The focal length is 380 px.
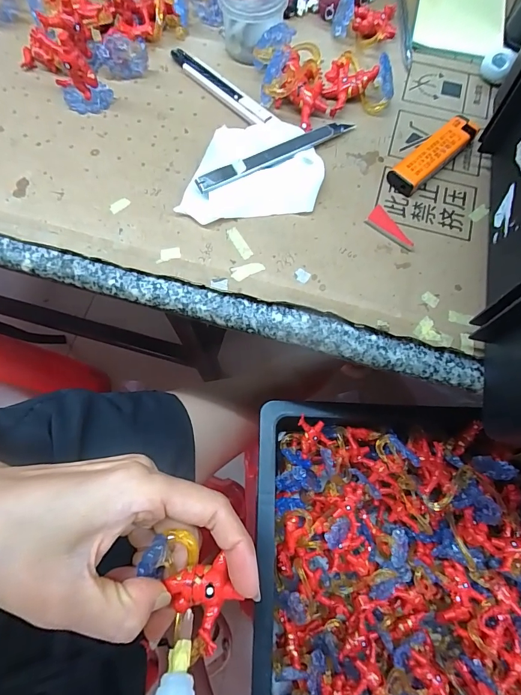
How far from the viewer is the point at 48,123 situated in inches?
11.96

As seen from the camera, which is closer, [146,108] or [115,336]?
[146,108]

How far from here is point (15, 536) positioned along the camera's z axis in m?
0.151

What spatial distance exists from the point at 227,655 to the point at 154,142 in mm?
790

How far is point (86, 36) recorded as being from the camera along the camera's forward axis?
0.312 metres

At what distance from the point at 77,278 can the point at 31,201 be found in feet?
0.230

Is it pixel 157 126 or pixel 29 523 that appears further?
pixel 157 126

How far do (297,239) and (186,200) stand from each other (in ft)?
0.274

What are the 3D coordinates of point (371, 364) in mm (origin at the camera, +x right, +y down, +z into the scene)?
(75, 11, 256)

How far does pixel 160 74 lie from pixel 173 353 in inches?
24.46

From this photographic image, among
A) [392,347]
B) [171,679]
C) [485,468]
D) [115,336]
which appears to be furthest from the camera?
[115,336]

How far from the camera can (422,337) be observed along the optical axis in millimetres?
247

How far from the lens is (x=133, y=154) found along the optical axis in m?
0.293

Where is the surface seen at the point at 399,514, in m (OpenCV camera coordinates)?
(0.142, 0.171, 0.387)

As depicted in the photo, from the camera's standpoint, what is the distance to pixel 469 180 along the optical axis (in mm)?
288

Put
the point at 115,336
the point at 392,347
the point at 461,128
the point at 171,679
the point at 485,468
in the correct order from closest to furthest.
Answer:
1. the point at 171,679
2. the point at 392,347
3. the point at 461,128
4. the point at 485,468
5. the point at 115,336

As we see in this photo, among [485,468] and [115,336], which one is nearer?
[485,468]

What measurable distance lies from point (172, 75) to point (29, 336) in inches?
33.65

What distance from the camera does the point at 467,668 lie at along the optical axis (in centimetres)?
33.8

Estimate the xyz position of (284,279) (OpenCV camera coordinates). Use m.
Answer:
(0.016, -0.047, 0.258)

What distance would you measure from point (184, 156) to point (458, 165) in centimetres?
21.3

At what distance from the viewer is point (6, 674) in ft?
0.847

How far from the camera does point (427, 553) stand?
1.311ft
